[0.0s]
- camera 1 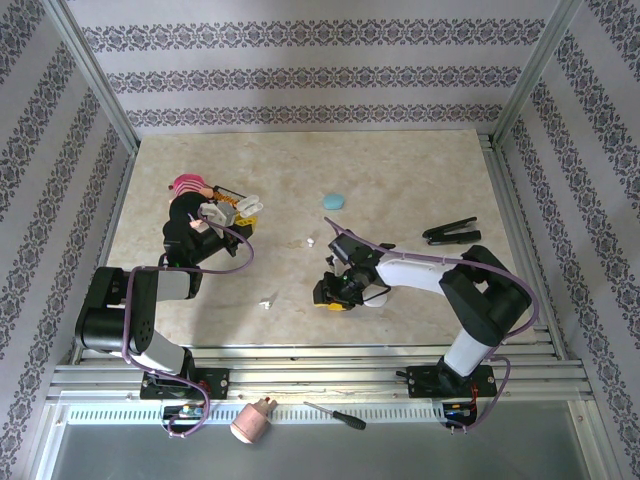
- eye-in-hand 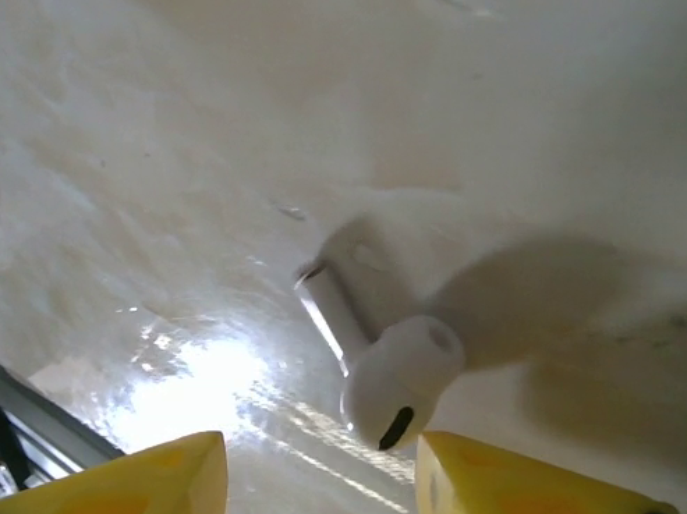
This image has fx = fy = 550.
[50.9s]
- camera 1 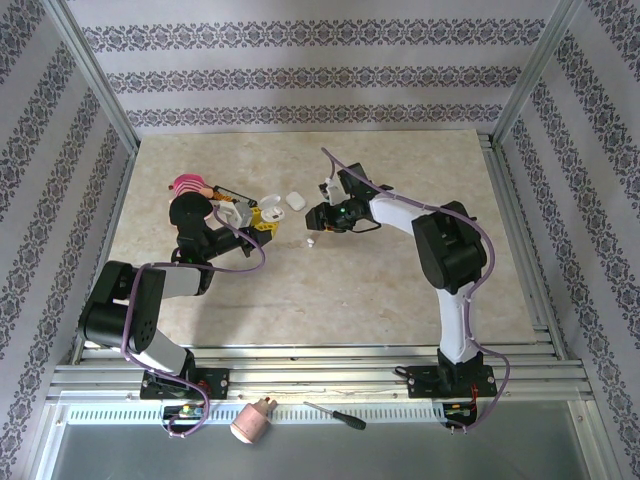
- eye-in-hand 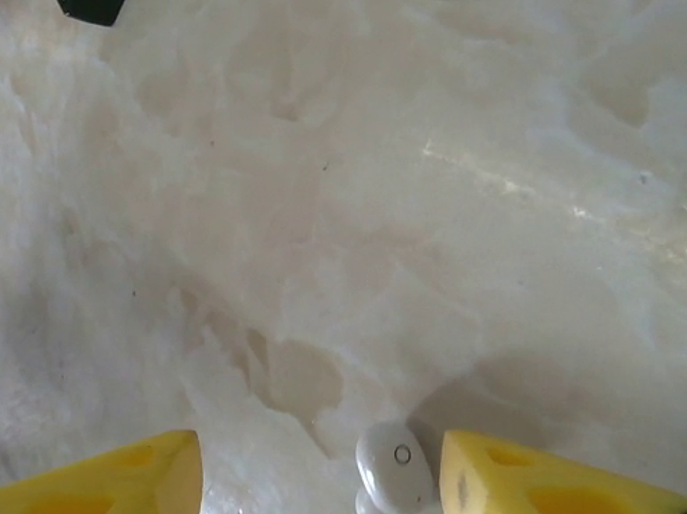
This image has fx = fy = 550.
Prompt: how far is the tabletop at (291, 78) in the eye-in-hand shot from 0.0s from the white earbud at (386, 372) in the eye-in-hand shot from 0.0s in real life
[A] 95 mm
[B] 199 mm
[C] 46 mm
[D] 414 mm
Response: [C]

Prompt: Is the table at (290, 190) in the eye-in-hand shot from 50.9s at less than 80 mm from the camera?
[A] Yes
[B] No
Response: [B]

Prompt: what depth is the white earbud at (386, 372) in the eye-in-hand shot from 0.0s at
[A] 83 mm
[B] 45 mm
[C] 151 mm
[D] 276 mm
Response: [A]

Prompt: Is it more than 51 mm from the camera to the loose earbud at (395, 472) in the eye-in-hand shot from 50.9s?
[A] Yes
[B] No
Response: [A]

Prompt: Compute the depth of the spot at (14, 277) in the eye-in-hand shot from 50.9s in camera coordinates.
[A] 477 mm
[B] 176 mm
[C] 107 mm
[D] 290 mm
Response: [D]

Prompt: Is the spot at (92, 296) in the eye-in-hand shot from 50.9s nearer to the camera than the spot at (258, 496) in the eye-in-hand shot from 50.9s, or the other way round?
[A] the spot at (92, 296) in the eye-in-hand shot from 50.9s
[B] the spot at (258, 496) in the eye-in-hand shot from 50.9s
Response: [B]

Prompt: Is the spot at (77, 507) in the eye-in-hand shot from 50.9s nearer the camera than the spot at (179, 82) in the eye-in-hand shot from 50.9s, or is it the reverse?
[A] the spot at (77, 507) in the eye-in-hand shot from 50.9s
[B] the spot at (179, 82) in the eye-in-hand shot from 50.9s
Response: [A]

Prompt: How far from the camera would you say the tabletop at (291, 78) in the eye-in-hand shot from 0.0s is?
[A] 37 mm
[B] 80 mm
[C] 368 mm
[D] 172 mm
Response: [B]

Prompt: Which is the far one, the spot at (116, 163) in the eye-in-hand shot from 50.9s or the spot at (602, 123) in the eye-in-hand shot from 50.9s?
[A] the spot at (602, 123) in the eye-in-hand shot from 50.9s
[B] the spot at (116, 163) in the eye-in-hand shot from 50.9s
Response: [B]

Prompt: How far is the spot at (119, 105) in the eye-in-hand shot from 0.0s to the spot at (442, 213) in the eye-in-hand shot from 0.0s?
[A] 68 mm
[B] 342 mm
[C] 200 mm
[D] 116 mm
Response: [A]

